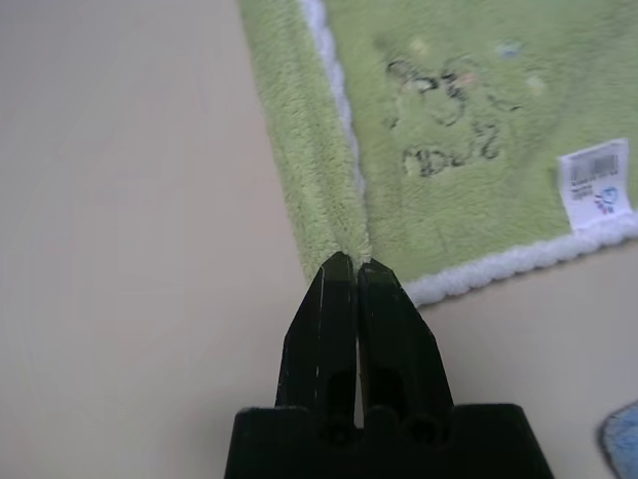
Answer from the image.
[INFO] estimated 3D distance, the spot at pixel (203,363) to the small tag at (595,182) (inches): 6
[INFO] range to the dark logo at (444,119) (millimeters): 155
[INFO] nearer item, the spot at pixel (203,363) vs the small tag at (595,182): spot at pixel (203,363)
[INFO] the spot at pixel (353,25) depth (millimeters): 153
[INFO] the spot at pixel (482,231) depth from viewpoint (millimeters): 151
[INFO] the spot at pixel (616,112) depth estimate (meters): 0.16
